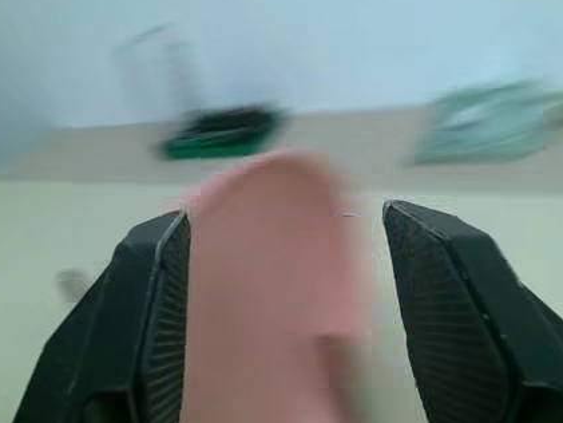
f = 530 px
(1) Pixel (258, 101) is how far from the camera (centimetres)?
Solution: 75.2 cm
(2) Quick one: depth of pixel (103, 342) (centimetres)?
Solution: 6.2 cm
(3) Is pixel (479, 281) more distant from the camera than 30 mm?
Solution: yep
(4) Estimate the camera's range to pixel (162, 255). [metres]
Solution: 0.074 m
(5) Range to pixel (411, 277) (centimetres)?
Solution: 9.1 cm
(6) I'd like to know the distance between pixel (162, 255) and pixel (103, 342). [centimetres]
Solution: 1.6 cm
